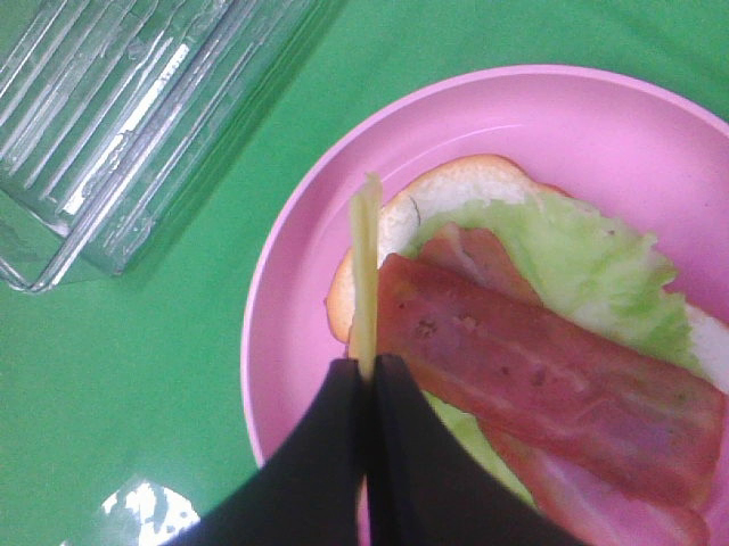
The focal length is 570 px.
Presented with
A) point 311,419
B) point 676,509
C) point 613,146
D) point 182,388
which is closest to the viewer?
point 311,419

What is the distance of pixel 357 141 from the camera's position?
0.715 feet

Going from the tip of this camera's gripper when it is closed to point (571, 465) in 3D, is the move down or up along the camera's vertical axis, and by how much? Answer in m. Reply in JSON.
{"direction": "down", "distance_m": 0.040}

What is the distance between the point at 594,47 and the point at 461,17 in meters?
0.056

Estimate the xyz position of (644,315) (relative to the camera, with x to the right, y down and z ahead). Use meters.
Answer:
(0.096, 0.022, 0.198)

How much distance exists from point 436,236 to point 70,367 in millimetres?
180

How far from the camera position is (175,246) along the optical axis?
25.9 centimetres

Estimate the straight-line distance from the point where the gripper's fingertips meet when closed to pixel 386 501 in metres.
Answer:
0.031

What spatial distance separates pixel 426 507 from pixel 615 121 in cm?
18.9

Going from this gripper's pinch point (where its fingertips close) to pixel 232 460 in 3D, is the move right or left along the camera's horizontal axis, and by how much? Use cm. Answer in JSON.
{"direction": "left", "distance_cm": 5.7}

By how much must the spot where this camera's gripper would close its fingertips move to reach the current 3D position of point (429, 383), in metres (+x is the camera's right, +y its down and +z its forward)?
(0.023, 0.015, 0.080)

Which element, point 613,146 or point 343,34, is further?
point 343,34

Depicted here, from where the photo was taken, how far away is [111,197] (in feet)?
0.729

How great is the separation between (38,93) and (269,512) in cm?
28.1

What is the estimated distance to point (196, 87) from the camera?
0.710 feet

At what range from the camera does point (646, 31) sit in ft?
0.759

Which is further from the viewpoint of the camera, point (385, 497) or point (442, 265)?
point (442, 265)

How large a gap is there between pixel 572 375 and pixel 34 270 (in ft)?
0.678

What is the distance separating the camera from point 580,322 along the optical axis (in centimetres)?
20.2

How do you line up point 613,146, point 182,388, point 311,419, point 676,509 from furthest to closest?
1. point 182,388
2. point 613,146
3. point 676,509
4. point 311,419

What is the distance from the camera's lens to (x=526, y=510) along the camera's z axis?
68 millimetres

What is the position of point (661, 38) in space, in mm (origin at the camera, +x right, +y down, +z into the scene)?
(118, -86, 230)

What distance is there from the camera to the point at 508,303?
0.199 meters

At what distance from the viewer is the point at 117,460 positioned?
10.04 inches

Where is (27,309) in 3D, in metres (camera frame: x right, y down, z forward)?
(-0.158, 0.027, 0.270)

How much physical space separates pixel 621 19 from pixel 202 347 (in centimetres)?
22.3

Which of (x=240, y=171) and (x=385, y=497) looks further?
(x=240, y=171)
